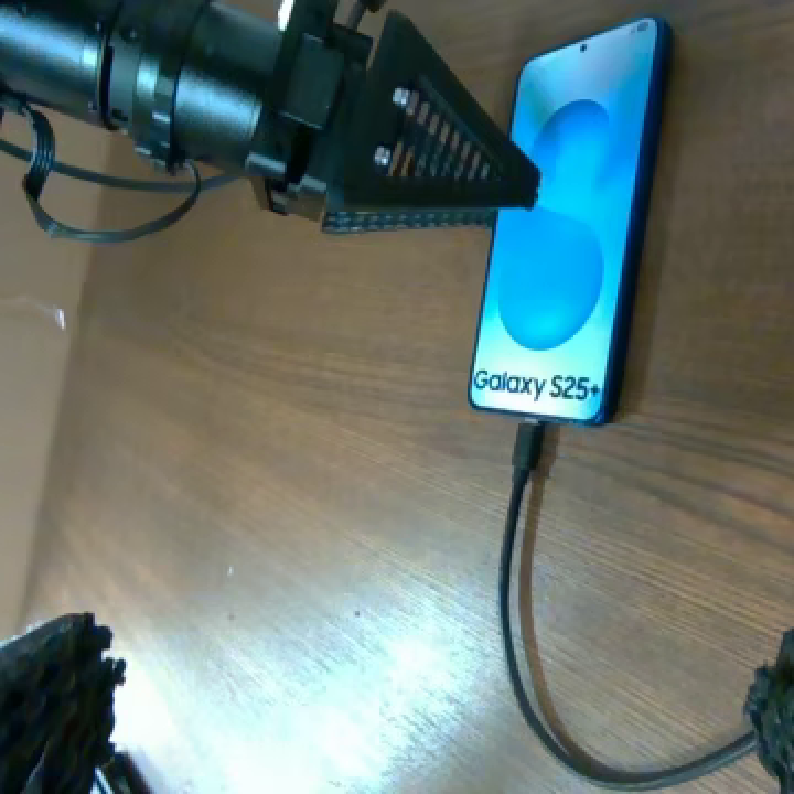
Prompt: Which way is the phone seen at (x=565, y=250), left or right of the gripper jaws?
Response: right

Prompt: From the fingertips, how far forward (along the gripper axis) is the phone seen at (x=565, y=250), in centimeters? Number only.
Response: 21.4

